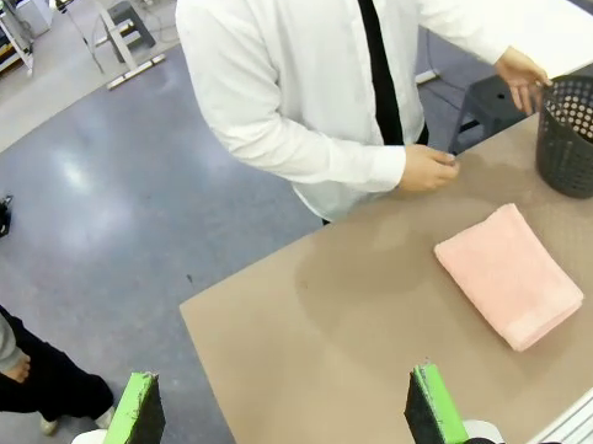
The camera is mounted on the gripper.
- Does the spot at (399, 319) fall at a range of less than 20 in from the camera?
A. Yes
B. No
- B.
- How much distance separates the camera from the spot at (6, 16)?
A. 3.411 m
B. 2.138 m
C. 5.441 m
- A.
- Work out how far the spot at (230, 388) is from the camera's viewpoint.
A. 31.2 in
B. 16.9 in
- A.
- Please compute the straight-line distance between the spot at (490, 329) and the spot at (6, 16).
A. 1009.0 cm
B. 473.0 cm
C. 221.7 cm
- B.
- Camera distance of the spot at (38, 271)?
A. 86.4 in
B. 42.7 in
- A.
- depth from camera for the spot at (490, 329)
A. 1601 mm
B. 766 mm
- B.
